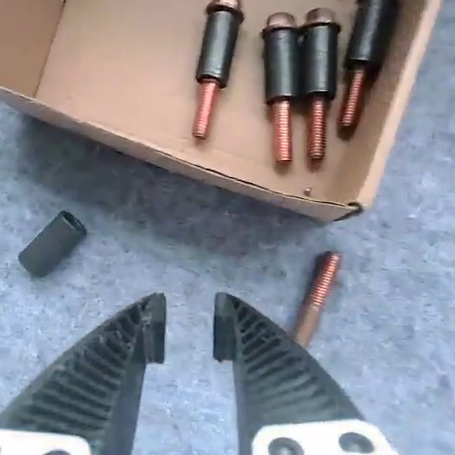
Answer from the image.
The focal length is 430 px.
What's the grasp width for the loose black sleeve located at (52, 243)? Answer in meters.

about 0.020 m

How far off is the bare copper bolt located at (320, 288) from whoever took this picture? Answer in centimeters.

about 21.5 cm

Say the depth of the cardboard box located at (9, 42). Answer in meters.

about 0.217 m

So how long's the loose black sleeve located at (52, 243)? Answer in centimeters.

about 3.8 cm

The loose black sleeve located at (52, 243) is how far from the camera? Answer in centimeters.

about 23.0 cm

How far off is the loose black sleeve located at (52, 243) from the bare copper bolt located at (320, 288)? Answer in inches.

about 5.6 in

